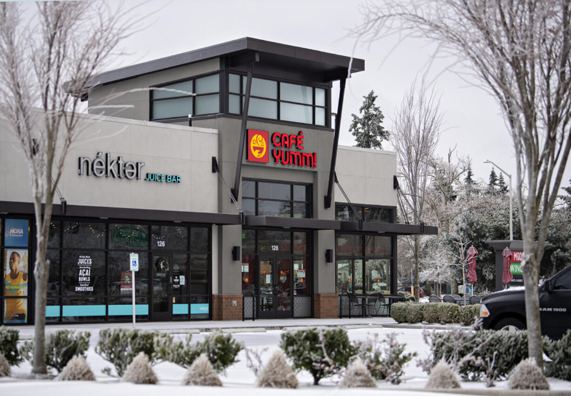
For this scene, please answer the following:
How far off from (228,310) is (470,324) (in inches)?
350

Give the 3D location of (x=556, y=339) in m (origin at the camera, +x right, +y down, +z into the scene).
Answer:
(5.40, 2.81, 14.91)

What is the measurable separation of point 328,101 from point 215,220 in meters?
8.22

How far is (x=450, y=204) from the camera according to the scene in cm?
5834

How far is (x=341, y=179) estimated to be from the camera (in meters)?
32.5

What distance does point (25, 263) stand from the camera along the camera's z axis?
24.2 m

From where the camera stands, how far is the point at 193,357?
1124cm

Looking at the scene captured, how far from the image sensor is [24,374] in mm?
11593

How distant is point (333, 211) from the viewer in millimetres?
31625

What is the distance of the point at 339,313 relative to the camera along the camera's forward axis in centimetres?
3215

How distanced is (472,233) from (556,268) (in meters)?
5.49

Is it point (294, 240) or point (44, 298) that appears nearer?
point (44, 298)

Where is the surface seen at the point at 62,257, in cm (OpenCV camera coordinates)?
(-747, 197, 2502)

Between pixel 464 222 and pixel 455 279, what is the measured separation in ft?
31.1

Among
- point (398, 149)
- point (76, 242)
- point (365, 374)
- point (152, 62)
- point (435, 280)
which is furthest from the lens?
point (435, 280)

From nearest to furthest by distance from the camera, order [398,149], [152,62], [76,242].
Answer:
[76,242]
[152,62]
[398,149]

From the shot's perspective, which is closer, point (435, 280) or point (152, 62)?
point (152, 62)

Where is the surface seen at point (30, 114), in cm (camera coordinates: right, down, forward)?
(-419, -137, 1226)

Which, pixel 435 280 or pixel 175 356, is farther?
pixel 435 280

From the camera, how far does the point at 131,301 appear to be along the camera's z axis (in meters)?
26.5

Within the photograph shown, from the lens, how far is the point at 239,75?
29376 mm

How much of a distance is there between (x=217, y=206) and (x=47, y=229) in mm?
16658

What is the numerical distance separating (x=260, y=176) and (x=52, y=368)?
18.1 m
